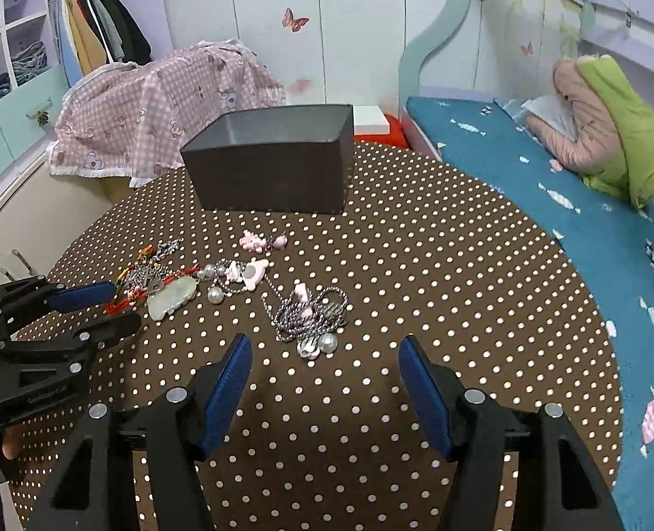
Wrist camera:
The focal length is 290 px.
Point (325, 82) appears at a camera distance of 124.1 cm.
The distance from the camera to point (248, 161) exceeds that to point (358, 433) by 8.6 cm.
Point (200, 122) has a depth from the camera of 79.5 cm.
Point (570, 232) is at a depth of 58.9 cm.
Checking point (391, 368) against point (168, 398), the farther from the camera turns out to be point (391, 368).
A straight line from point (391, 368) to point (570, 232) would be 79.3 cm long.
